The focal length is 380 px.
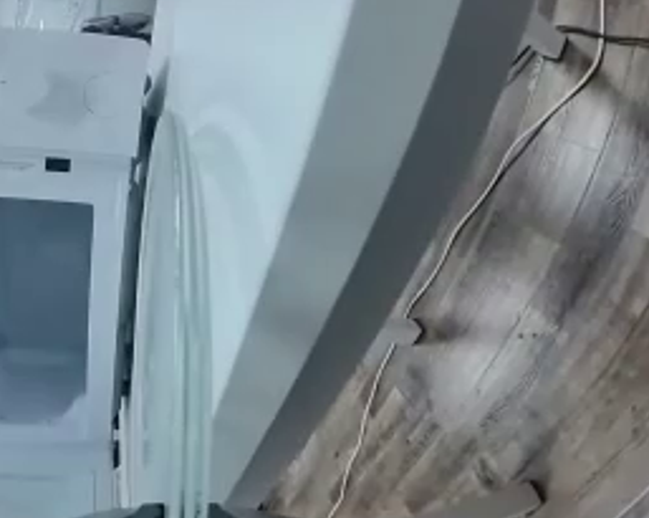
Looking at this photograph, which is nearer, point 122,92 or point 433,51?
point 433,51

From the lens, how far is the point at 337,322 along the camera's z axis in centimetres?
10.4

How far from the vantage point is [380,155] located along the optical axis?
0.268ft

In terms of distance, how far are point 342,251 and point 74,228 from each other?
0.551 metres

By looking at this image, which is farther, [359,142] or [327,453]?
[327,453]

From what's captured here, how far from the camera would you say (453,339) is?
0.930 m

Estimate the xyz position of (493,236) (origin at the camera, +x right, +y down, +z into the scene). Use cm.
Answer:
(37.1, -5.4, 87.5)

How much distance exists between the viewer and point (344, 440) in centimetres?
119.2

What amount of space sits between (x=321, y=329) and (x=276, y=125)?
2.24 inches

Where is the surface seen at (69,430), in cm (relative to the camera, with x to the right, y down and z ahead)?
(-29.0, 20.1, 34.6)

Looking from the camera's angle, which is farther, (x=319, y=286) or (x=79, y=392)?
(x=79, y=392)

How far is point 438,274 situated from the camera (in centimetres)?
99.5

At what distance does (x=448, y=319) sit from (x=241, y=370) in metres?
0.906

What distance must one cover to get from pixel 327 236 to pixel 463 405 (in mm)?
913

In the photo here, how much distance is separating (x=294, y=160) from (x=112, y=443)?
439 mm

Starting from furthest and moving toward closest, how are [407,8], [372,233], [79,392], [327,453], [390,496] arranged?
[327,453], [390,496], [79,392], [372,233], [407,8]

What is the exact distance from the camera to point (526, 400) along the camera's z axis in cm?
74.7

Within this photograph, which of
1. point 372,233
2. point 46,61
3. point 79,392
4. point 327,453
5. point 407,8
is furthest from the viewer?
point 327,453

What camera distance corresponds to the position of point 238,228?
0.386ft

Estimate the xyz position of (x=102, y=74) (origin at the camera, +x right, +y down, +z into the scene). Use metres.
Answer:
(-0.157, -0.149, 0.249)

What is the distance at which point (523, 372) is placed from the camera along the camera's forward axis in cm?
76.5

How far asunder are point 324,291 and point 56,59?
0.928 ft

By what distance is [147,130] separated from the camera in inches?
12.42
